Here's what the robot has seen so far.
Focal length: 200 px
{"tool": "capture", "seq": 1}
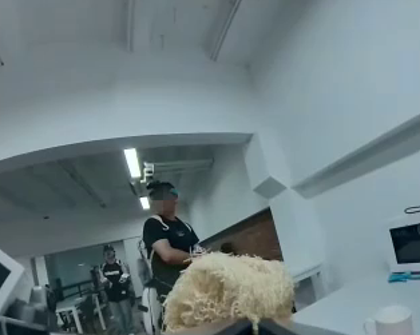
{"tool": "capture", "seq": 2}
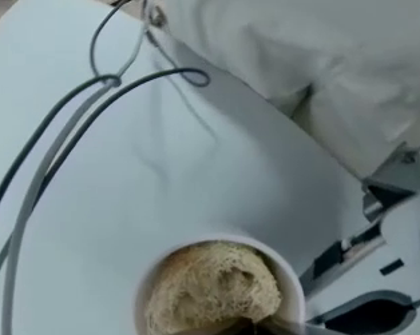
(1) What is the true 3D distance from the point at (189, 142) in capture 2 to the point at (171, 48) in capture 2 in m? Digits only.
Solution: 0.11
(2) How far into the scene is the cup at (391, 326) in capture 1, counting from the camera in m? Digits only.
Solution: 0.21
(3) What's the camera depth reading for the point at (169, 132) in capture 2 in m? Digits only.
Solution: 0.19
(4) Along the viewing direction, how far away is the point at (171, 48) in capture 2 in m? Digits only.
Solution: 0.22
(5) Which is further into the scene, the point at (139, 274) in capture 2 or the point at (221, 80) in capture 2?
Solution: point at (221, 80) in capture 2
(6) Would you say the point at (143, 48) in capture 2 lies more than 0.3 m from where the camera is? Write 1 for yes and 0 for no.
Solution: 0
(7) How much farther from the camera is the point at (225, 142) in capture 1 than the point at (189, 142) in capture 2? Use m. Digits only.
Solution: 1.97
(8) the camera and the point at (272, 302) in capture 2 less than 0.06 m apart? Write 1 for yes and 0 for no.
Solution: 0
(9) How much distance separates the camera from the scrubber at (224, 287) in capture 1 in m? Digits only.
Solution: 0.10
